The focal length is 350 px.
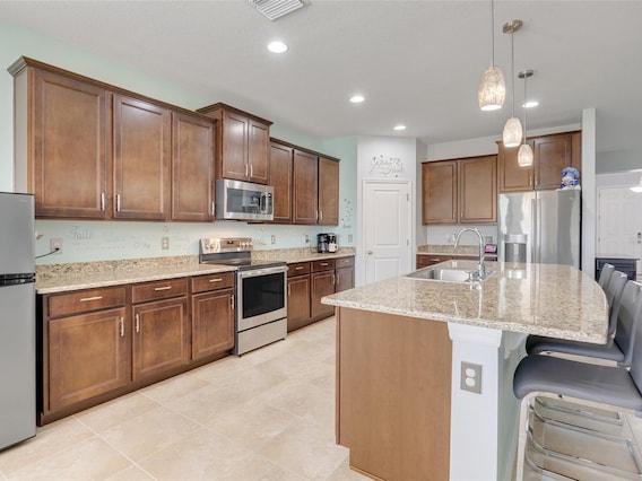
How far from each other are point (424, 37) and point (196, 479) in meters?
3.16

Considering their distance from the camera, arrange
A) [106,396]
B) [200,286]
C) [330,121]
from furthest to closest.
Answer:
[330,121]
[200,286]
[106,396]

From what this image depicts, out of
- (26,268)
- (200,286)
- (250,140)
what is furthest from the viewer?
(250,140)

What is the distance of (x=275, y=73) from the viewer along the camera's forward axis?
320 centimetres

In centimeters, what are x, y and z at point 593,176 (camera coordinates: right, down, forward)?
(323, -76, 430)

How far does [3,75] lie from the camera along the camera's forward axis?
2.36 metres

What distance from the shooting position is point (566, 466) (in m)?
1.93

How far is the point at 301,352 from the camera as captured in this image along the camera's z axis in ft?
11.8

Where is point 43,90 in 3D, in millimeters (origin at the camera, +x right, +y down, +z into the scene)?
(-1864, -1004, 2285)

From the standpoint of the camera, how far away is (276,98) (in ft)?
12.5

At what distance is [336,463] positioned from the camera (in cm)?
188

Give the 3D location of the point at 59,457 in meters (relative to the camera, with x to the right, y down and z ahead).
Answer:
(-1.44, 1.20, 1.87)

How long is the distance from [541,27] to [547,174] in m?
2.62

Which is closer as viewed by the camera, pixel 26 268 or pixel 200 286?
pixel 26 268

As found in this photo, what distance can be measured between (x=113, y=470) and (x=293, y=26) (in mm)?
2911

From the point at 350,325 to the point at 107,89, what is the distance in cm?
253

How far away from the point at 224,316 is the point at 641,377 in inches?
113

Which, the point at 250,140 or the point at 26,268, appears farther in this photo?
the point at 250,140

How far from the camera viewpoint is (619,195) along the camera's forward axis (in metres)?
9.15

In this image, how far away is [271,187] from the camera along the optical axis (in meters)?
4.13

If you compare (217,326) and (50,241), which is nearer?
(50,241)

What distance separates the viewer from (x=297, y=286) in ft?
14.1

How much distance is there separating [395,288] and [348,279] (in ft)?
10.9
